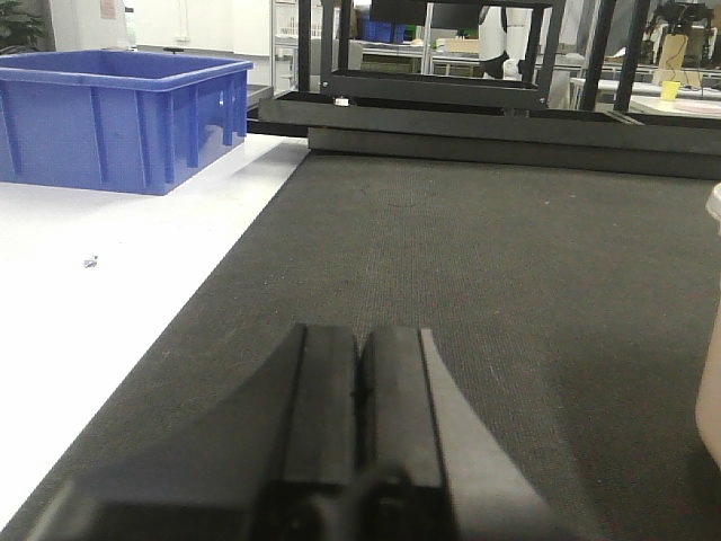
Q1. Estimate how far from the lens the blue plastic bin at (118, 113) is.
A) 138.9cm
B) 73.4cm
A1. B)

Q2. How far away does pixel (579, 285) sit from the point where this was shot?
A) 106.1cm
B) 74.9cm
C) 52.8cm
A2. C)

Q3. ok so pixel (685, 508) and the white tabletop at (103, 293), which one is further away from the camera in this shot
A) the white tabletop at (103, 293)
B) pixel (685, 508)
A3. A)

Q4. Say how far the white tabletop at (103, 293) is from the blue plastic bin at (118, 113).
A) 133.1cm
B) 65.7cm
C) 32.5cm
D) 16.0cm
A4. C)

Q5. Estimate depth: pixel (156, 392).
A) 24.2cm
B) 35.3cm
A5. B)

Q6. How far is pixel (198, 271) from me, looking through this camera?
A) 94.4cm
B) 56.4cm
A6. B)

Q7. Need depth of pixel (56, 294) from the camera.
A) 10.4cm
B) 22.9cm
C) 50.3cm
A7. C)

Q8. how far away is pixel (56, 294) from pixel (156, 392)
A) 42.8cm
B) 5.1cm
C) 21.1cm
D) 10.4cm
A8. C)

